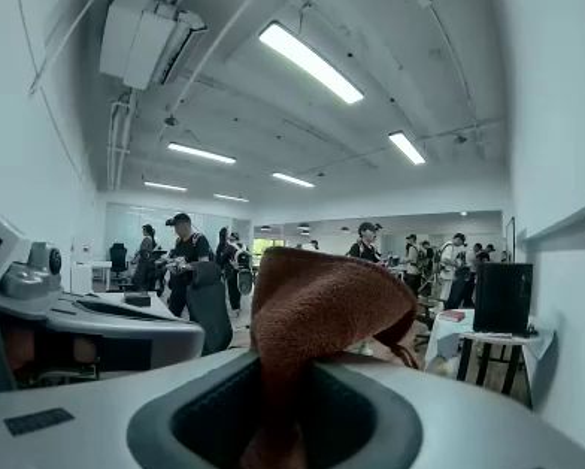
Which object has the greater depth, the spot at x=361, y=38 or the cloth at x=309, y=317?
The spot at x=361, y=38
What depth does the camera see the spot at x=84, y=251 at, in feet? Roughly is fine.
Approx. 8 feet
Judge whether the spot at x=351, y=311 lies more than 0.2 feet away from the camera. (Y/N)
Y
